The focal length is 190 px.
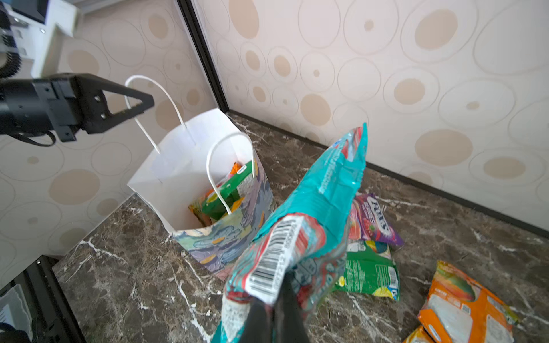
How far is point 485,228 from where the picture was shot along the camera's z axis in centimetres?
43.2

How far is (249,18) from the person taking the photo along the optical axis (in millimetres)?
525

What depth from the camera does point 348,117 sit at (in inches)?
21.77

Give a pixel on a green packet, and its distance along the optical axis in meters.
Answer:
(368, 267), 0.384 meters

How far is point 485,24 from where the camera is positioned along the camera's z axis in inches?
11.69

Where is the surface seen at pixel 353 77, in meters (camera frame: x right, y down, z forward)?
(0.194, -0.214, 0.471)

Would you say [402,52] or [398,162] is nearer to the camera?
[402,52]

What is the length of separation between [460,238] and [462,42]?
374 millimetres

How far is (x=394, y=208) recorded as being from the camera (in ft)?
1.603

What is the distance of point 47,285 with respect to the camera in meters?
0.490

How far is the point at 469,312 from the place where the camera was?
32.2cm

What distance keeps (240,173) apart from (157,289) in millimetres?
332

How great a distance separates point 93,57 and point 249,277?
685 mm

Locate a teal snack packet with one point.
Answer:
[324,201]

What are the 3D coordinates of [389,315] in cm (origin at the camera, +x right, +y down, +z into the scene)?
(21.9, 26.1, 36.5)

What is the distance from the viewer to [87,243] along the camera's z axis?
548 millimetres

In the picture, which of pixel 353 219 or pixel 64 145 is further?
pixel 64 145

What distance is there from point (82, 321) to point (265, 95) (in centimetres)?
74.6
